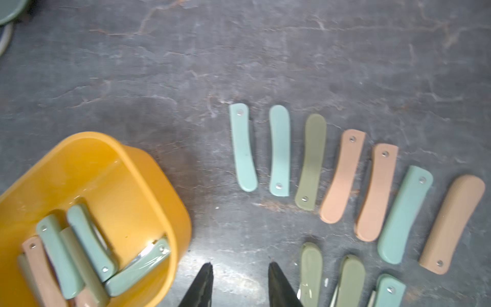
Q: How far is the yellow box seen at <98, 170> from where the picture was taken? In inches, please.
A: 9 in
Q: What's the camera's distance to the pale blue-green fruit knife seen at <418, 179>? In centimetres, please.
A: 18 cm
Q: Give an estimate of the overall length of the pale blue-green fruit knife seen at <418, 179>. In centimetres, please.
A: 10 cm
